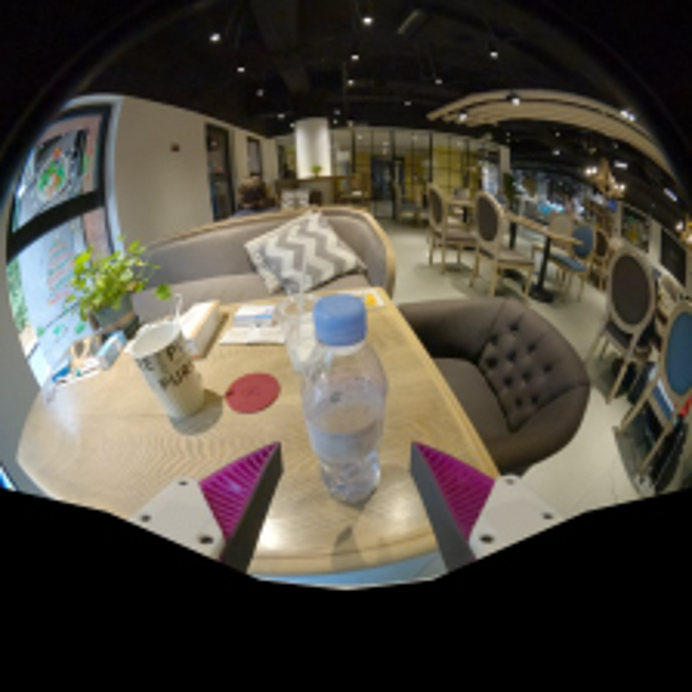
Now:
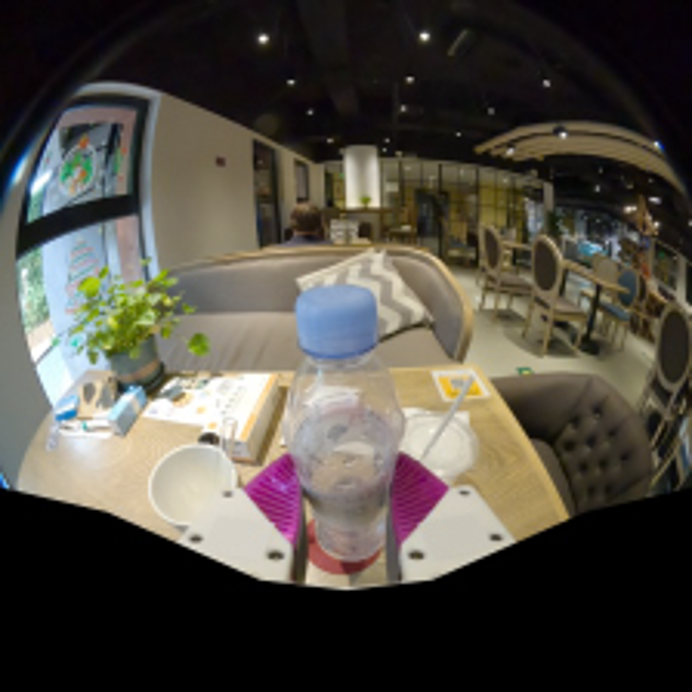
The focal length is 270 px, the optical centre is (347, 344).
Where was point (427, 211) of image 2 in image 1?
[385, 177]
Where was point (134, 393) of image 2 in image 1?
[117, 336]
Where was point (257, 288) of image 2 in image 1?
[212, 256]
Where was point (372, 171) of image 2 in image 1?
[322, 142]
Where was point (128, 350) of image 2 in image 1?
[111, 303]
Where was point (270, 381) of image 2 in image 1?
[212, 305]
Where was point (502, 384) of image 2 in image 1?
[412, 308]
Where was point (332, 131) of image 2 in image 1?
[282, 107]
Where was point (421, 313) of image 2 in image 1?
[353, 261]
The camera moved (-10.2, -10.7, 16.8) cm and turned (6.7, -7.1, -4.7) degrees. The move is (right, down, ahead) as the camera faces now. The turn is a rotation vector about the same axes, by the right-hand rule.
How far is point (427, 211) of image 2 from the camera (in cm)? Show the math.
Match in image 1: (385, 177)
Lens distortion: too large to triangulate
Estimated depth: about 547.9 cm
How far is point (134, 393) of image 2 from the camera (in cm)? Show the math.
Match in image 1: (117, 336)
Lens distortion: too large to triangulate
Estimated depth: about 41.5 cm
